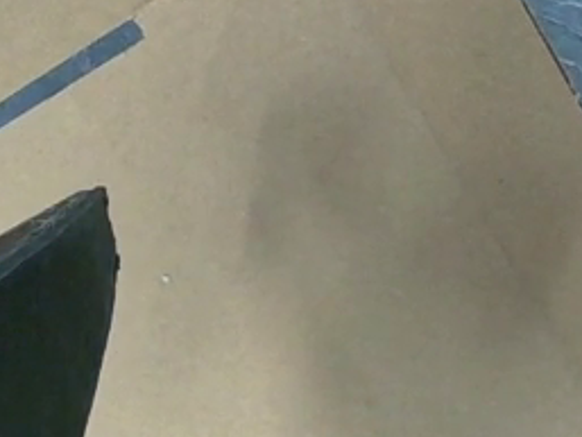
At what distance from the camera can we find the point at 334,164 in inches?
7.07

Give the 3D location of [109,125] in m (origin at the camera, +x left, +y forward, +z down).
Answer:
(0.034, 0.192, -0.018)

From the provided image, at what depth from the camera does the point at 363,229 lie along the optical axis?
18.3cm

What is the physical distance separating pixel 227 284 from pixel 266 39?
0.051 m

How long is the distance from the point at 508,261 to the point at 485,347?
1.7cm

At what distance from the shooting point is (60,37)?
7.21 inches

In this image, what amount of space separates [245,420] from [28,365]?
0.091m

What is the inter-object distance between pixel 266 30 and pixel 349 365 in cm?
6.7

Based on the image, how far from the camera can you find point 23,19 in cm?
18.2

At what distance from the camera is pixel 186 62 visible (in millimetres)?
179

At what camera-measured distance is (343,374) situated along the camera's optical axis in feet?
0.635

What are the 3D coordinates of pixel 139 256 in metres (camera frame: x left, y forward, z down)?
(0.030, 0.203, 0.007)

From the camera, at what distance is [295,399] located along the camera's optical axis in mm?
199

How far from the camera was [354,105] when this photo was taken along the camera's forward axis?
0.173m

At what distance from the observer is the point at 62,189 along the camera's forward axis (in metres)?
0.204

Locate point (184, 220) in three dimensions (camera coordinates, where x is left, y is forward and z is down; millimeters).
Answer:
(20, 195, 0)
